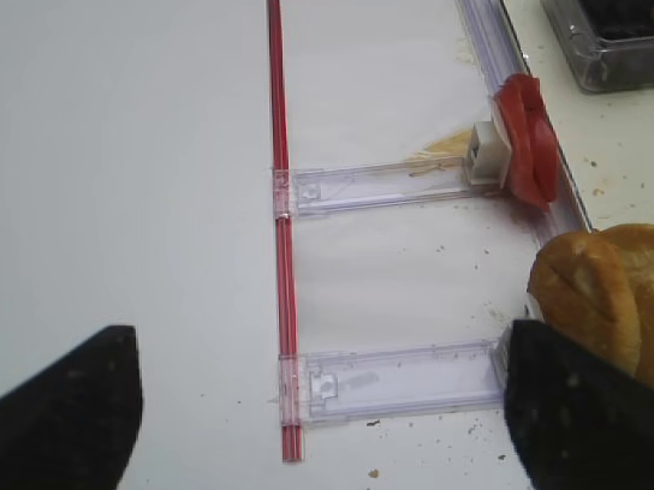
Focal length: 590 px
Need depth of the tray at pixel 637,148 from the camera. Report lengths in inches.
16.0 inches
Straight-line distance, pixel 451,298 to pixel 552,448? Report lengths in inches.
10.2 inches
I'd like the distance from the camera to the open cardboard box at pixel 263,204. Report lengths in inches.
I don't see an open cardboard box.
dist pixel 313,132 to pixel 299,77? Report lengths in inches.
2.4 inches
